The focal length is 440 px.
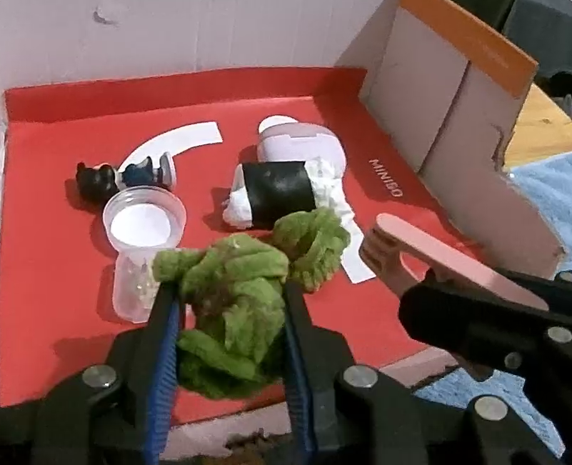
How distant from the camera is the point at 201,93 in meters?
0.280

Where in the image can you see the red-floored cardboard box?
(186, 24)

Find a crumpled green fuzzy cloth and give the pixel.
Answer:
[232,324]

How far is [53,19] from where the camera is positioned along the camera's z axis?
0.201 metres

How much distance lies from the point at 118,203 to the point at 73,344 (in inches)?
3.10

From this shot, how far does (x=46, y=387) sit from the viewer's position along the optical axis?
15.1 centimetres

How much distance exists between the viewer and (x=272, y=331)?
102 millimetres

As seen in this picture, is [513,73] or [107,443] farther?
[513,73]

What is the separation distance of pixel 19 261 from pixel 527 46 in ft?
3.468

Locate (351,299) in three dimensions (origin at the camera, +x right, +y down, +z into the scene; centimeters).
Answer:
(3.3, 3.3, 21.4)

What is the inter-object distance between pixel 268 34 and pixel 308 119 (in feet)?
0.216

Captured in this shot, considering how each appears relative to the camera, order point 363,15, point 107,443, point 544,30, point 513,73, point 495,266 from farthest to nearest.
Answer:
1. point 544,30
2. point 363,15
3. point 495,266
4. point 513,73
5. point 107,443

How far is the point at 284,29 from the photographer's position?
0.269m

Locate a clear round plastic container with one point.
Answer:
(144, 221)

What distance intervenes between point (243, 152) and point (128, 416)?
0.707ft

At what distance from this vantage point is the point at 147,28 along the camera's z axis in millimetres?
233

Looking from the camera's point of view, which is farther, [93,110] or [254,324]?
[93,110]

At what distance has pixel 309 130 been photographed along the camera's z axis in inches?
10.11

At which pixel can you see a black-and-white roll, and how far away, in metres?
[278, 192], 0.221 metres

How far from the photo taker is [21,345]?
15.9cm

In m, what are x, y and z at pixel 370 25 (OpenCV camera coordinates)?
(0.064, -0.146, 0.286)
